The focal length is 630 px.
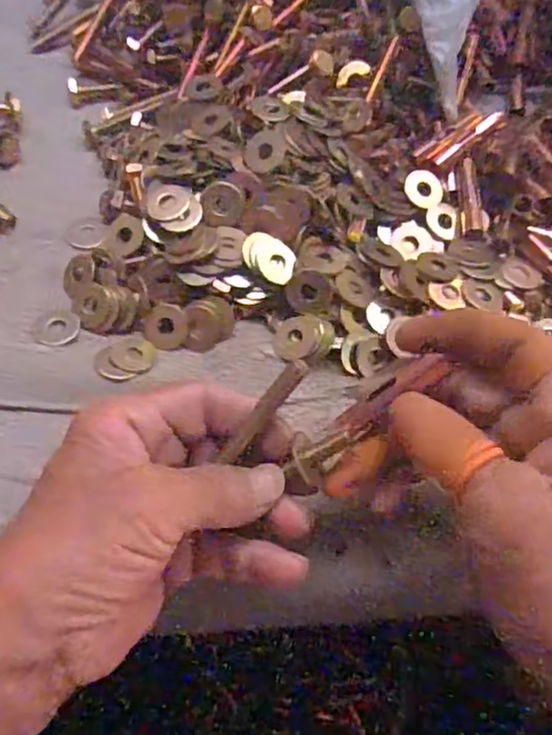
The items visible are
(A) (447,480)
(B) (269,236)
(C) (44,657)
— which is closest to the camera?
(C) (44,657)

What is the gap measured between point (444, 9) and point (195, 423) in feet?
0.807

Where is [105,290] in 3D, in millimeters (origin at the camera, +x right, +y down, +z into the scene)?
(-81, -37, 295)

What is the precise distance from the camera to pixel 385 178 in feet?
1.077

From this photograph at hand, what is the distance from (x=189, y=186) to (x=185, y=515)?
170 mm

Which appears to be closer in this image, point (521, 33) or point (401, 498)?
point (401, 498)

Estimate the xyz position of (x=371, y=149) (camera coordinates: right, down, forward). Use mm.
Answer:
(50, -115, 330)

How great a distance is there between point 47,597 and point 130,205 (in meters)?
0.199

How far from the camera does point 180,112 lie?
33.8 cm

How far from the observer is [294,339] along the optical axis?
0.296 m

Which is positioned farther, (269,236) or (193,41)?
(193,41)

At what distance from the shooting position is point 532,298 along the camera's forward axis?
1.015 feet

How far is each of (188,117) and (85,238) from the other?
0.085 metres

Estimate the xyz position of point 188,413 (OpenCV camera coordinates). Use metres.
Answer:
(-0.032, 0.017, 0.227)

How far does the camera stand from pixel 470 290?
0.985 ft

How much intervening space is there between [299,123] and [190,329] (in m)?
0.121

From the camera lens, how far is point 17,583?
178mm

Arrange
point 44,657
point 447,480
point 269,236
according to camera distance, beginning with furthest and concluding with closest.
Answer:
point 269,236
point 447,480
point 44,657

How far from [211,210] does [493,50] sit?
8.39 inches

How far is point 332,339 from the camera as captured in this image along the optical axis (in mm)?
292

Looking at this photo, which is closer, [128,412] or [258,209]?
[128,412]

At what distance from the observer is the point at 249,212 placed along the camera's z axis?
0.300 metres

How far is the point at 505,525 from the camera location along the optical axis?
0.713 ft
